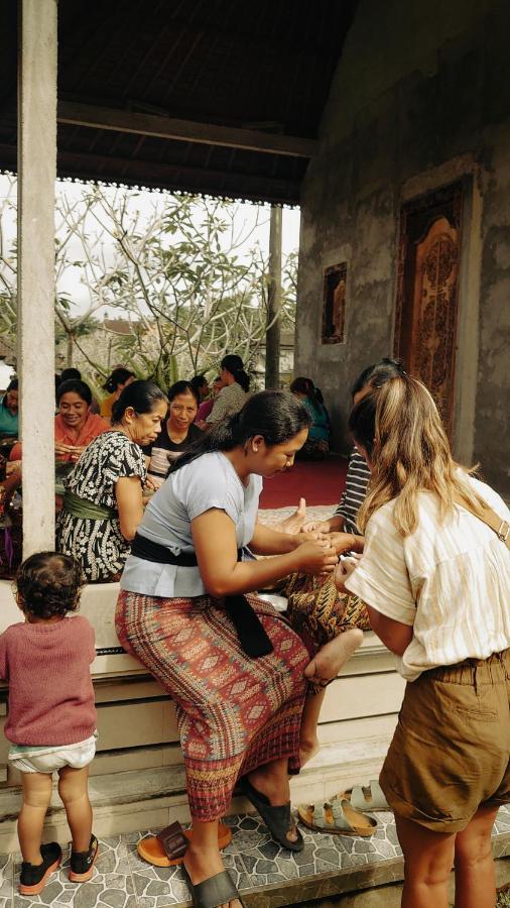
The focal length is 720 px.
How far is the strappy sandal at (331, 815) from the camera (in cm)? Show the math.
Opposite edges: (296, 812), (376, 821)
Real size ≈ 31.1 cm
Size in pixels = sqrt((376 - 296)^2 + (821 - 812)^2) = 81 px
Depth = focal length * real size / size in pixels = 720 * 31.1 / 81 = 276.4 cm
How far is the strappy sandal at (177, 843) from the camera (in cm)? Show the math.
Opposite edges: (138, 857), (228, 827)
Real size ≈ 34.1 cm
Size in pixels = sqrt((228 - 138)^2 + (857 - 827)^2) = 95 px
Depth = focal length * real size / size in pixels = 720 * 34.1 / 95 = 258.4 cm
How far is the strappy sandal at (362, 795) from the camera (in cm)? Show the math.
Opposite edges: (335, 797), (385, 797)
Real size ≈ 19.9 cm
Size in pixels = 385 - 335 = 50 px
Depth = focal length * real size / size in pixels = 720 * 19.9 / 50 = 286.6 cm
